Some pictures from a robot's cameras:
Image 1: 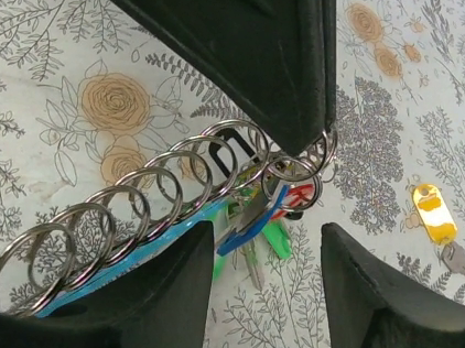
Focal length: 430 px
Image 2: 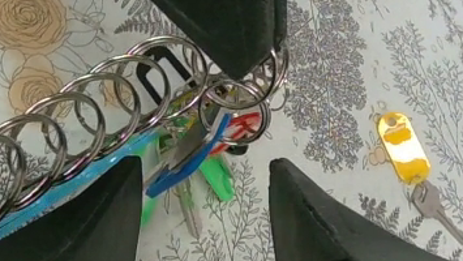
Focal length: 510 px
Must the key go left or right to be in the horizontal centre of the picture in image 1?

left

